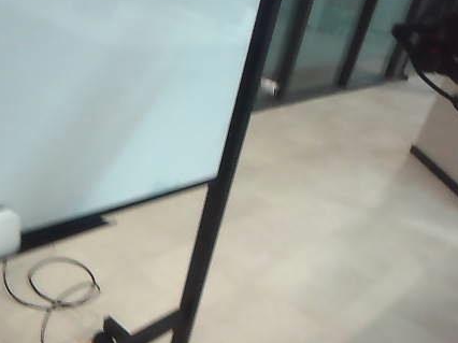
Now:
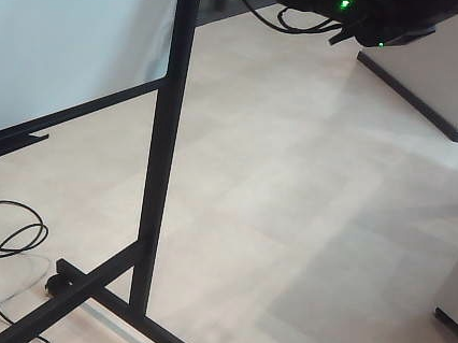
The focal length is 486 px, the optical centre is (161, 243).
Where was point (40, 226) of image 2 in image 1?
[92, 284]
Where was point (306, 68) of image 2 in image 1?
[357, 156]
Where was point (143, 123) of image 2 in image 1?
[195, 200]
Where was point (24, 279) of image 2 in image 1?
[73, 331]
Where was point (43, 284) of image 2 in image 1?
[90, 338]
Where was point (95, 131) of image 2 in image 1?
hidden
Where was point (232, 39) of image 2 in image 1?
[287, 124]
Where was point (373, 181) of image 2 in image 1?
[415, 271]
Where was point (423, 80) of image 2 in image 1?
out of view
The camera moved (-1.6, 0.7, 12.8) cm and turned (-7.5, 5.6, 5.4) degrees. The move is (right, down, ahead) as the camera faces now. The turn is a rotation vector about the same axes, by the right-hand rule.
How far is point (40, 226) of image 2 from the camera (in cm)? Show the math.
Match in image 1: (92, 284)
Lens distortion: small
Without the rotation = (92, 284) rotated by (7.5, -5.6, -5.4) degrees = (44, 229)
Shift in x = 44 - 40 = 4 px, too small to triangulate
Estimated depth ≈ 152.2 cm
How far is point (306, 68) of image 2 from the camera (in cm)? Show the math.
Match in image 1: (357, 156)
Lens distortion: small
Without the rotation = (357, 156) rotated by (7.5, -5.6, -5.4) degrees = (297, 76)
Shift in x = 297 - 306 = -9 px, too small to triangulate
Estimated depth ≈ 293.7 cm
